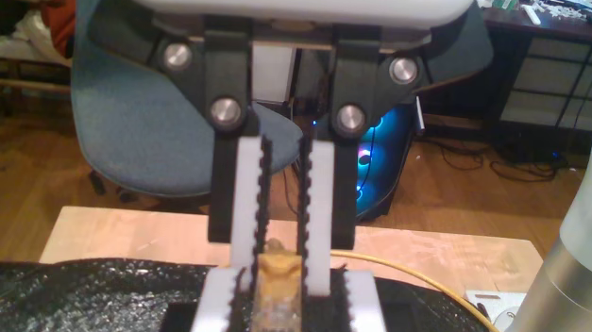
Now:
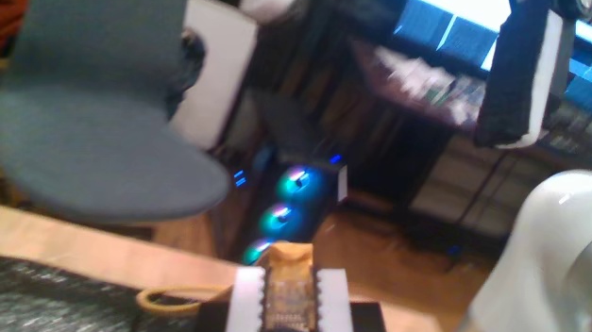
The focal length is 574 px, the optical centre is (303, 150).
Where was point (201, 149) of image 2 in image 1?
[273, 105]
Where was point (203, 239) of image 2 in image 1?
[294, 191]
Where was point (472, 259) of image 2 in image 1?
[574, 164]
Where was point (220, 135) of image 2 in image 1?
[290, 87]
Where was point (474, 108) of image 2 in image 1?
[552, 4]
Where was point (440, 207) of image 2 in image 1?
[531, 114]
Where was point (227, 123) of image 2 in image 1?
[294, 74]
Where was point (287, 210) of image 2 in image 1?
[367, 151]
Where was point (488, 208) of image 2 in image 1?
[585, 106]
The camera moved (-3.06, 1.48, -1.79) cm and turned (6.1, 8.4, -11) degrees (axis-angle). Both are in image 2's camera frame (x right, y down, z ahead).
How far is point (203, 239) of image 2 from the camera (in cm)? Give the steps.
Same point in image 1: (294, 191)
Lens distortion: small
With the camera's turn undone = (294, 191) rotated by (-6.1, -8.4, 11) degrees = (195, 243)
Parallax in x = 195 - 203 = -8 px, too small to triangulate
Estimated depth ≈ 208.0 cm
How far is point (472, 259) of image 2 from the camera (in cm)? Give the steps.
Same point in image 1: (574, 164)
Lens distortion: small
With the camera's turn undone = (574, 164) rotated by (-6.1, -8.4, 11) degrees = (467, 264)
Parallax in x = 467 - 472 = -5 px, too small to triangulate
Estimated depth ≈ 283.2 cm
